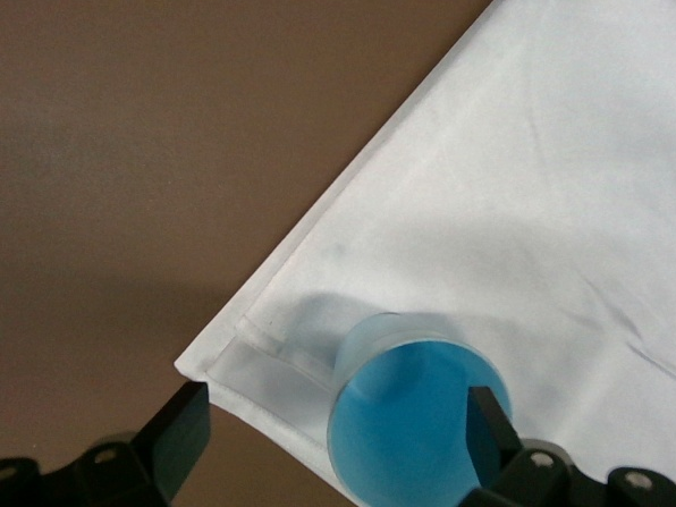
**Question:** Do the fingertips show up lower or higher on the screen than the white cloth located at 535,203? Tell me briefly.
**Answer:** In the image, the fingertips appear lower than the white cloth located at 535,203.

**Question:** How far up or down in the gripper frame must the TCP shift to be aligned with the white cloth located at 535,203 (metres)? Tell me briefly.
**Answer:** Shift 0.075 m up.

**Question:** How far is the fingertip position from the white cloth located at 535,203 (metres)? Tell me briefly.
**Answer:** Estimated at 0.172 m.

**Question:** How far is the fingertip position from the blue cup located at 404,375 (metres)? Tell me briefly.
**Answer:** Estimated at 0.099 m.

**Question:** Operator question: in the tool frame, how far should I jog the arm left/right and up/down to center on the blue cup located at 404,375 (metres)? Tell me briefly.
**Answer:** Move 0.032 m right and 0.025 m down.

